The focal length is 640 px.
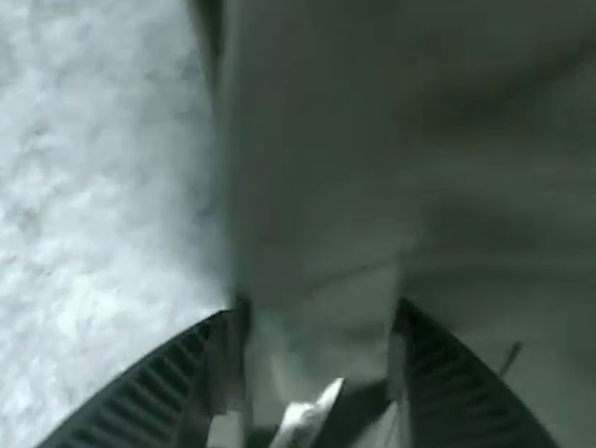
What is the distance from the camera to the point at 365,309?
0.395ft

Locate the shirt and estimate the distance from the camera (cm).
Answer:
[468, 89], 10.6 cm

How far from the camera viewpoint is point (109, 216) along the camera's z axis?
4.83 inches

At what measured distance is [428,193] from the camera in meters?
0.112

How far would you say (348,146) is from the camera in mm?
110

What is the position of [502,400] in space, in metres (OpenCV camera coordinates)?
(0.031, 0.027, 0.100)

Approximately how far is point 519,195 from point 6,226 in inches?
3.71

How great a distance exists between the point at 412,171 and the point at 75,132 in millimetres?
61

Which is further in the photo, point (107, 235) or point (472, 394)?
point (107, 235)

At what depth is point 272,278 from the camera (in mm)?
118

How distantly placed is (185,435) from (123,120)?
5.6 cm

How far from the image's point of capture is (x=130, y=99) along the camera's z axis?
11.5 centimetres

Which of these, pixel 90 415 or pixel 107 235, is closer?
pixel 90 415

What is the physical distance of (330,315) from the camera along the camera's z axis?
0.397 feet

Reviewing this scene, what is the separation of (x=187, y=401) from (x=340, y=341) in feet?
0.109

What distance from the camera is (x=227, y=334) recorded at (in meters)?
0.121

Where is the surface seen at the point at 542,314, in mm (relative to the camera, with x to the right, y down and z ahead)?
(45, 16, 120)
